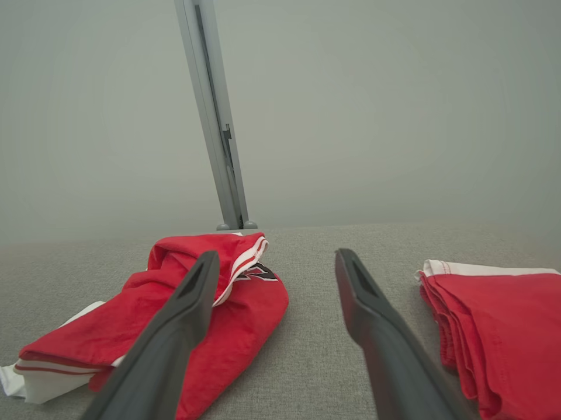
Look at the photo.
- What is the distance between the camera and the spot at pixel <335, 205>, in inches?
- That's 30 in.
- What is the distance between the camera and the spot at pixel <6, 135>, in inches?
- That's 30 in.
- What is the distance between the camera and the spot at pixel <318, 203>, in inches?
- That's 30 in.
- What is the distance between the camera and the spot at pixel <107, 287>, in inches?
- That's 14 in.
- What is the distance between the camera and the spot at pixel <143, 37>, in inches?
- That's 25 in.
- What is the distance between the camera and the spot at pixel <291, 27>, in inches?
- That's 24 in.
